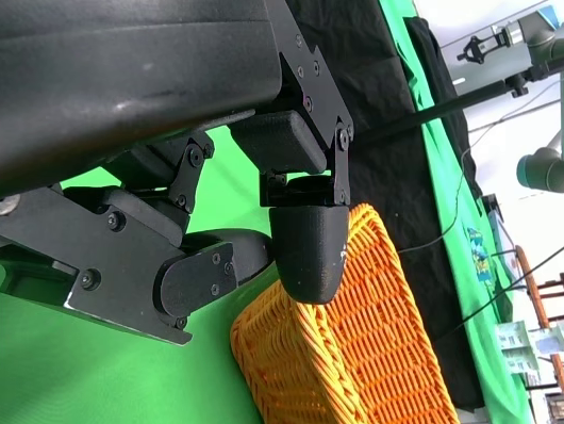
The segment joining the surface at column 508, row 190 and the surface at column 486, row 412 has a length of 112.9 cm.
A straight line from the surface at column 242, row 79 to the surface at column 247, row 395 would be 25.3 cm long.
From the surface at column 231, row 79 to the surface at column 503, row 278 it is 128.3 cm.
